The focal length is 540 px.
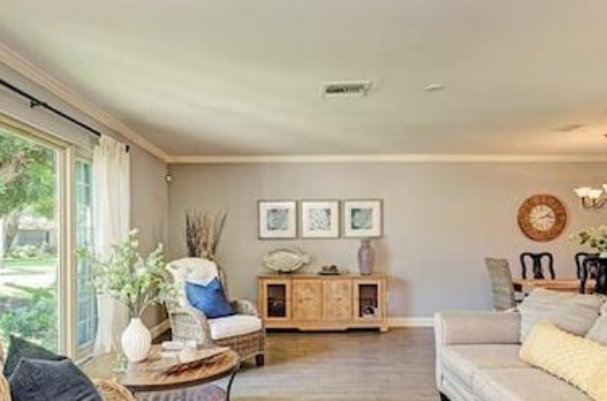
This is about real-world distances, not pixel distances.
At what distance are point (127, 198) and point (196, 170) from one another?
232 centimetres

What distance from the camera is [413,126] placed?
5621 mm

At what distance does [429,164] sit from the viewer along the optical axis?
7.60 metres

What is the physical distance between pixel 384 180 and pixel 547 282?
8.29 ft

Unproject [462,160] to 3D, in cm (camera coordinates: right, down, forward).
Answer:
(221, -54, 760)

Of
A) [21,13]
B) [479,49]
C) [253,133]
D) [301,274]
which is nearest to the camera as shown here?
[21,13]

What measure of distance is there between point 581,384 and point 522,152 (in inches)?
205

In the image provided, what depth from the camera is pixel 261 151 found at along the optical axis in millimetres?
7004

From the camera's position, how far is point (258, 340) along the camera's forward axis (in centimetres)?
507

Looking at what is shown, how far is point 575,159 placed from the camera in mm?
7620

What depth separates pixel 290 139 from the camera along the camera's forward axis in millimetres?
6198

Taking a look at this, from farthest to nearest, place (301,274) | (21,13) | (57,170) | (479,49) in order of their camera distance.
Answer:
(301,274)
(57,170)
(479,49)
(21,13)

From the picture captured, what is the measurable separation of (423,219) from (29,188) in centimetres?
518

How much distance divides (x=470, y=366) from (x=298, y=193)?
4.56m

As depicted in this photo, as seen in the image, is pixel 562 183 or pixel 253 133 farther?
pixel 562 183

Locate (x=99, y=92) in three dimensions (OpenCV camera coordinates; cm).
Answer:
(-158, -83, 419)

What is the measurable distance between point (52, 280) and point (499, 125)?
14.7 ft

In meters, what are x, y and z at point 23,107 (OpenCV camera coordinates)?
(-1.88, -0.62, 3.61)

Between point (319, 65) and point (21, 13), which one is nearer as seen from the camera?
point (21, 13)

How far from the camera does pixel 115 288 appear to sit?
329cm

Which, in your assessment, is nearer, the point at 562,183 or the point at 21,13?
the point at 21,13

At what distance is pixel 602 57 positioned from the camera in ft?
11.6

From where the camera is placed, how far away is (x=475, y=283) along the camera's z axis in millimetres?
7481
